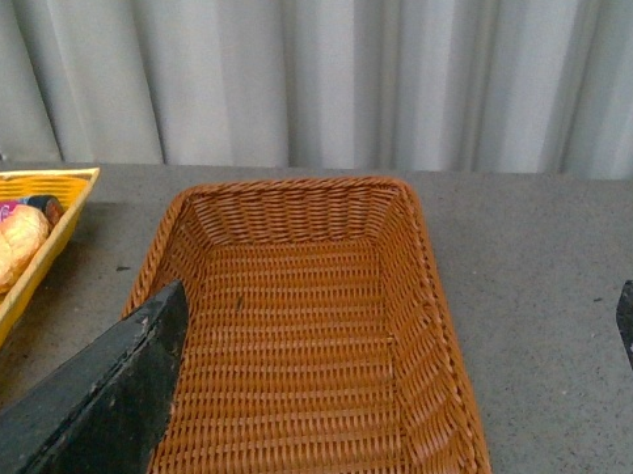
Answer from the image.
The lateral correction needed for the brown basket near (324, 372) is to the left.
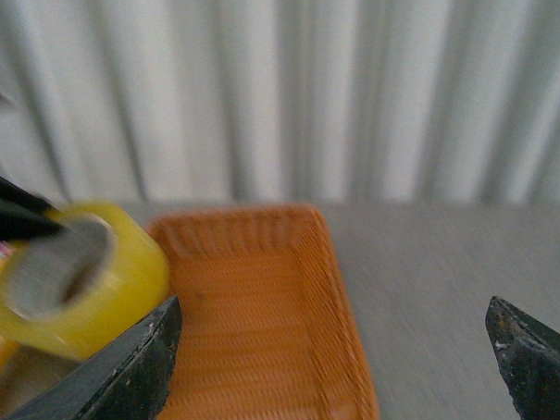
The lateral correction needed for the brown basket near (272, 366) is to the left.
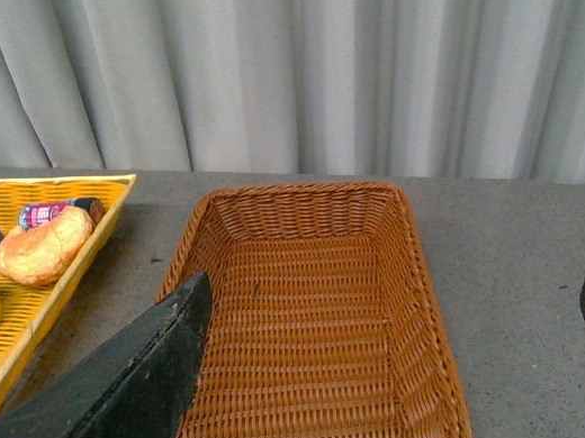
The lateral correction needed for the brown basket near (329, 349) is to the left.
